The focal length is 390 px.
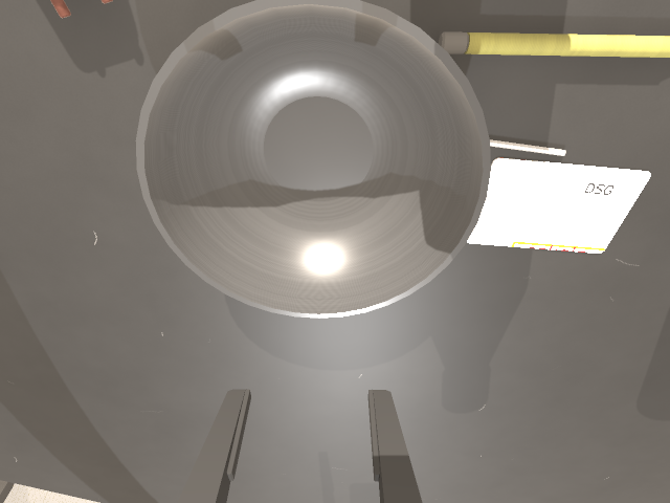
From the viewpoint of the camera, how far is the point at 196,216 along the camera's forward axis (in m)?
0.188

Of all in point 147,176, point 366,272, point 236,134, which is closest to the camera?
point 147,176

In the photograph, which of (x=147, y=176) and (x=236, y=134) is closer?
(x=147, y=176)

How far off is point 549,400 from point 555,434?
59mm

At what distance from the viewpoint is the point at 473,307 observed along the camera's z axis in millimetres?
267

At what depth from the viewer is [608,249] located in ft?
0.781

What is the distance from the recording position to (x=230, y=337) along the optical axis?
285mm

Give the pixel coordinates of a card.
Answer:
[556, 204]

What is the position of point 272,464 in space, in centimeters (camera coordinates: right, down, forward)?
(-6.3, 21.7, 39.9)

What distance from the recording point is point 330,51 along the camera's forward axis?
0.162 m

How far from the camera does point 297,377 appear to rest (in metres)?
0.313

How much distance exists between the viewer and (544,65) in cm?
17.7

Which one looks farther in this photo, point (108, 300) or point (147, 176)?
point (108, 300)

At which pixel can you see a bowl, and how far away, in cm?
(313, 156), 19.8 cm

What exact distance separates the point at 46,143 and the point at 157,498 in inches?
16.56

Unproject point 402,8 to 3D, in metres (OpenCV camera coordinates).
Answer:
(0.028, -0.101, 0.164)

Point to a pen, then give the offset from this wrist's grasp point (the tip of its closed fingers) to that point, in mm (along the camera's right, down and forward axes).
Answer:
[555, 44], offset (101, -136, 27)

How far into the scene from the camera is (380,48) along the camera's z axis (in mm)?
153

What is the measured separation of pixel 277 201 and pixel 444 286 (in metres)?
0.121

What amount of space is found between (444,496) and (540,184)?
1.276ft
